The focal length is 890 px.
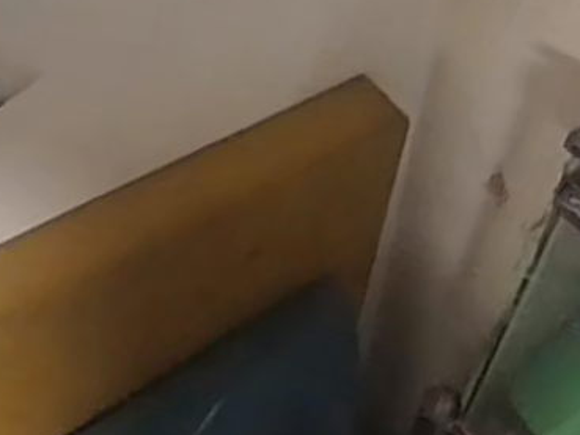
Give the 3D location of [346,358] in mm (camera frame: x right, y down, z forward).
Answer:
(74, 187, 1180)

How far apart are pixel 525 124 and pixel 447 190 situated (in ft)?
0.699

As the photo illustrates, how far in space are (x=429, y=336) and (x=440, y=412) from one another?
0.189 metres

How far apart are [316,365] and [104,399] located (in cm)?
29.8

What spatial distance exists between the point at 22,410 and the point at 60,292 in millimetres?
168

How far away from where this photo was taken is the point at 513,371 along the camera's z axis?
102.9cm

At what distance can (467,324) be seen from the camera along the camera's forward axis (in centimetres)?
123.2

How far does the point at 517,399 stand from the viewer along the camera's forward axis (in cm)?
102.5

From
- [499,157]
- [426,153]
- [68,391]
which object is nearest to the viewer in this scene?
[68,391]

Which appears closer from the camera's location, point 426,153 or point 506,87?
point 506,87

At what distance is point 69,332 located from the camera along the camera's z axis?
2.526ft

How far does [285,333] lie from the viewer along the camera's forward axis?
1.021 metres

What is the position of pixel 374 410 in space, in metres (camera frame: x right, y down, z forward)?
(0.131, 0.301, 1.395)

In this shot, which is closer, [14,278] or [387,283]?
[14,278]

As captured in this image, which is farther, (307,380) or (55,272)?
(307,380)

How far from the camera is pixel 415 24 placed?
890 mm

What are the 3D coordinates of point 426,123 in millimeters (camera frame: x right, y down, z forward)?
(156, -108, 1040)

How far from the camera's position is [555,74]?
81.4cm

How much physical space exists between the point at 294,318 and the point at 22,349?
0.353 metres

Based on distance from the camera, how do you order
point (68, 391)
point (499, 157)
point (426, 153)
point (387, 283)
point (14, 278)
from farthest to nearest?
1. point (387, 283)
2. point (426, 153)
3. point (499, 157)
4. point (68, 391)
5. point (14, 278)

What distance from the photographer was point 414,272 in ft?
4.229

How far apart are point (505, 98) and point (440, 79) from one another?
8.7 centimetres

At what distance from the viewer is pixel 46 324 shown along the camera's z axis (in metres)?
0.740
